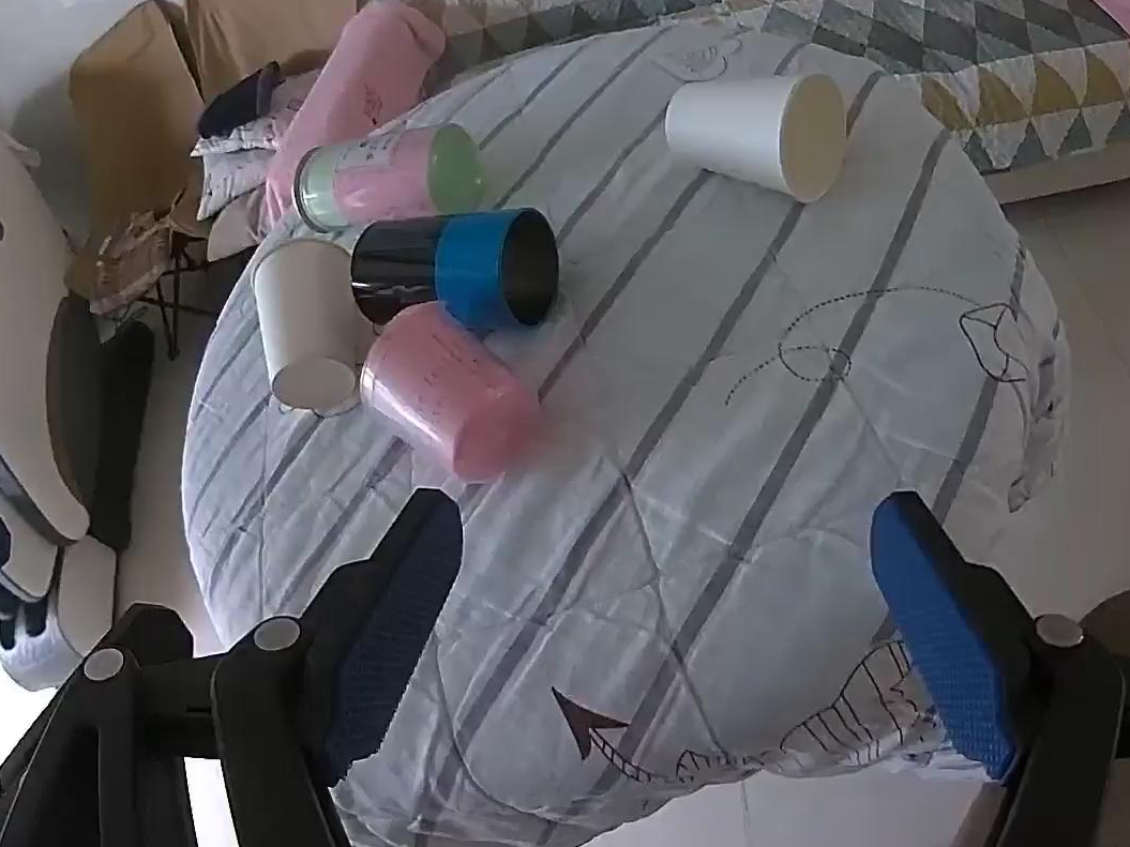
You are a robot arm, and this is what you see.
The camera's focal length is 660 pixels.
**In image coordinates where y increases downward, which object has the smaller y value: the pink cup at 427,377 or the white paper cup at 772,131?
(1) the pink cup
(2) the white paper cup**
(2) the white paper cup

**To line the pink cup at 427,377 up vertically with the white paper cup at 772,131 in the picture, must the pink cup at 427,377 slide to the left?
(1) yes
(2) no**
(2) no

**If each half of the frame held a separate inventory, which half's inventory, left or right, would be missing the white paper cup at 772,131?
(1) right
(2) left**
(2) left

